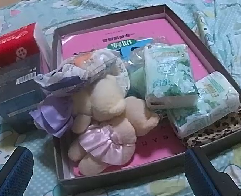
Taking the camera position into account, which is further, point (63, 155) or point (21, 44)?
point (21, 44)

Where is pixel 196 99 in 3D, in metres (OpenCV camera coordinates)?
(0.076, 0.002, 0.220)

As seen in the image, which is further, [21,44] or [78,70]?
[21,44]

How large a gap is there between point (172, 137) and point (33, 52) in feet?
0.73

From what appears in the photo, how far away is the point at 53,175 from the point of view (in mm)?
249

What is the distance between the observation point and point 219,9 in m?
0.40

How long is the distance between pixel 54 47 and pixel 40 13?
0.834 feet

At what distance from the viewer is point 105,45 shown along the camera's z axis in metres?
0.39

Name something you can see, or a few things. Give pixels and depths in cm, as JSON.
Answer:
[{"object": "crumpled snack bag", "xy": [85, 70], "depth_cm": 22.6}, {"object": "leopard-print cloth", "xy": [219, 131], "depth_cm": 22.6}, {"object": "cream plush toy", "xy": [111, 109], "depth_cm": 22.9}, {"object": "shallow grey tray", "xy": [195, 45], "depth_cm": 34.1}]

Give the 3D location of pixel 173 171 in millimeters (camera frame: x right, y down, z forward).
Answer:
(53, 75, 218)

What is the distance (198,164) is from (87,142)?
0.14 meters

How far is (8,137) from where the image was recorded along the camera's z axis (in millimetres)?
301

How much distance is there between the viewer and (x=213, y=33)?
0.38 metres

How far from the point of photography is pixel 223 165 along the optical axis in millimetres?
213

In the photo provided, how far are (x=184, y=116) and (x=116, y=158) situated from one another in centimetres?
7.9

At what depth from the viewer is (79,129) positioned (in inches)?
9.27

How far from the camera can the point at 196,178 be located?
0.326 ft
